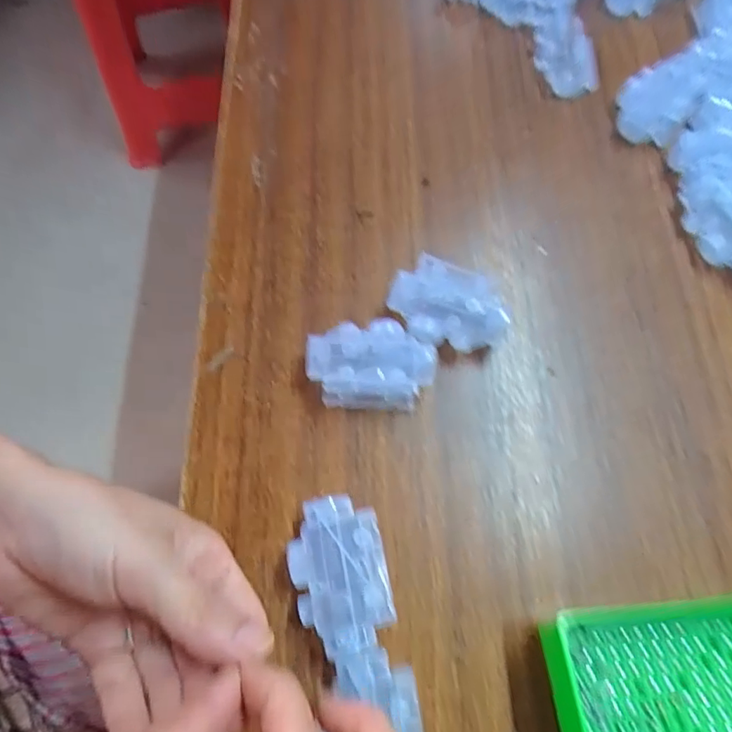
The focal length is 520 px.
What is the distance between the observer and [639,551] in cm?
27.9

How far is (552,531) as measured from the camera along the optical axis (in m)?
0.283

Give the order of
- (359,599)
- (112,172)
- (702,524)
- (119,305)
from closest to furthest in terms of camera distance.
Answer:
(359,599)
(702,524)
(112,172)
(119,305)

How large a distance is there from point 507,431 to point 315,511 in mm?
118

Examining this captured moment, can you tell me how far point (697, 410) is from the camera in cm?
30.5

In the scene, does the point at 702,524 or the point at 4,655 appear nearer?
the point at 702,524

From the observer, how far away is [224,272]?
326 millimetres

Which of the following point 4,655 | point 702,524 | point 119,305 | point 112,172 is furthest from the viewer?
point 119,305

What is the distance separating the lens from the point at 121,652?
0.716ft

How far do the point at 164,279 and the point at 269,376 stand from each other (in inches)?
45.72

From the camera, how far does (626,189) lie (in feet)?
1.183

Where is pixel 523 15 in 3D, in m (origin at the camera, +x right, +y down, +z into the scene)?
(0.118, -0.263, 0.394)

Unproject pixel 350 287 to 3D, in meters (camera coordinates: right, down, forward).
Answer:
(-0.009, -0.049, 0.325)

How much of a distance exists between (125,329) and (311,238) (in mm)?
1157

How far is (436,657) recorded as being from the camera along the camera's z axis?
257 millimetres

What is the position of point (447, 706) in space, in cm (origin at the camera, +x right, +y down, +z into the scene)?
(3.9, 16.3, 25.1)

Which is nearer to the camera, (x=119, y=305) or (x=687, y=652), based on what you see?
(x=687, y=652)

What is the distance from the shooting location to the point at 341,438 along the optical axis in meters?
0.295

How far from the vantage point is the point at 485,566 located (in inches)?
10.75

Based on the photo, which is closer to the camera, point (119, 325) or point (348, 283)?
point (348, 283)

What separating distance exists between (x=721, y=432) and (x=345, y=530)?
224mm

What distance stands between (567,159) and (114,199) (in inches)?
43.75

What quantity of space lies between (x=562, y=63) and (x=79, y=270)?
3.998ft
